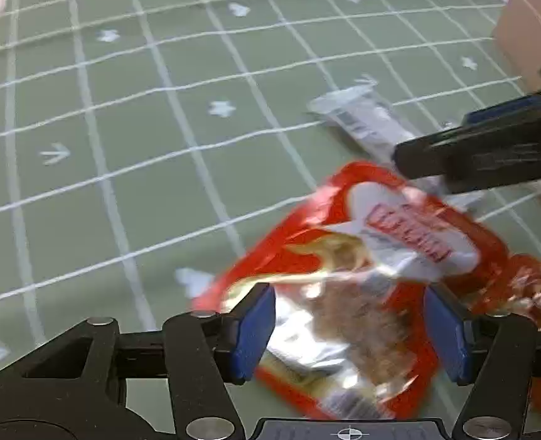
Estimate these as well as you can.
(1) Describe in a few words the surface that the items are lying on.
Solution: Green cloth with white grid lines
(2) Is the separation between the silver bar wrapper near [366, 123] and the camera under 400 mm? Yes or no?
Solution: Yes.
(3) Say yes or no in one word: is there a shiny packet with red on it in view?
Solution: Yes
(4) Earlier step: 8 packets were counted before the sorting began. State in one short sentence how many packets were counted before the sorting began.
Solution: 8 packets were counted before the sorting began.
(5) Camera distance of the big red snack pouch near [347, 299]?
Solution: 192 mm.
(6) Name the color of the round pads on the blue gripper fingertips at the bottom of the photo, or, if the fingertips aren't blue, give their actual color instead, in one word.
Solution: Black
